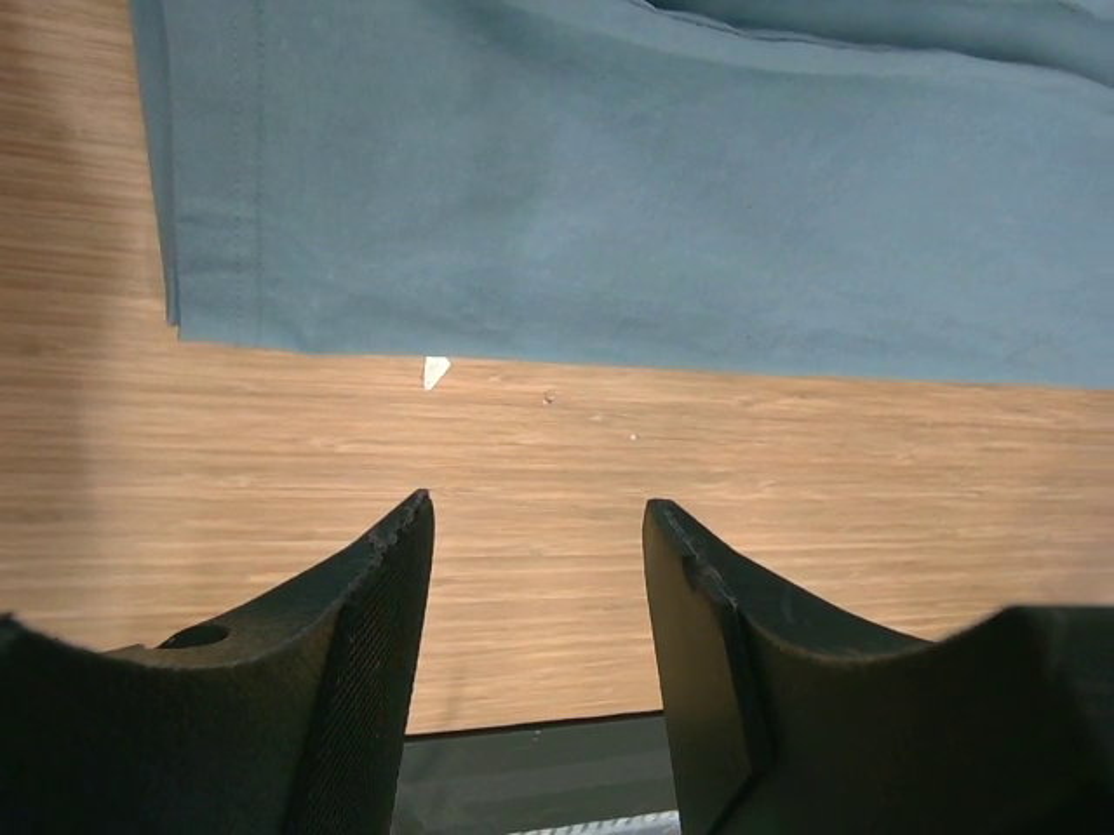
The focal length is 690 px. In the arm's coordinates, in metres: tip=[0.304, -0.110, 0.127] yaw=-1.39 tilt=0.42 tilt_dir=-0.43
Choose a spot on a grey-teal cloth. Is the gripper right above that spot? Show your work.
Grey-teal cloth: at (778, 187)
Spot straight below the gripper: (467, 316)
Error right in the image ≈ 0.113 m
Error up in the image ≈ 0.040 m
Image right, in the arm's axes = (cos(yaw), sin(yaw)) = (cos(-1.39), sin(-1.39)) = (0.180, -0.984)
Image up, in the arm's axes = (-sin(yaw), cos(yaw)) = (0.984, 0.180)
Move = error right * image right + error up * image up = 0.113 * (0.180, -0.984) + 0.040 * (0.984, 0.180) = (0.060, -0.104) m
Target = tip + move = (0.304, -0.110) + (0.060, -0.104) = (0.364, -0.214) m
Length of the move = sqrt(0.060^2 + (-0.104)^2) = 0.120 m
Lined up (within 0.02 m)? 0.120 >= 0.02, so no
